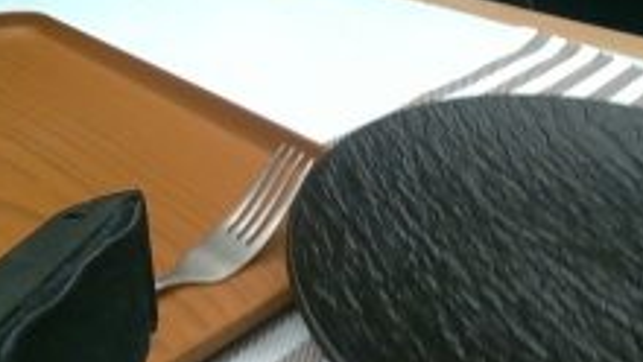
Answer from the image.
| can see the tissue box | false |
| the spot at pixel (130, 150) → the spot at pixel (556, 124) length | 20 centimetres |
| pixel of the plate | (574, 296) |
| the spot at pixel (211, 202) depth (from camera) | 27 centimetres |
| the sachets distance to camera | no sachets visible |
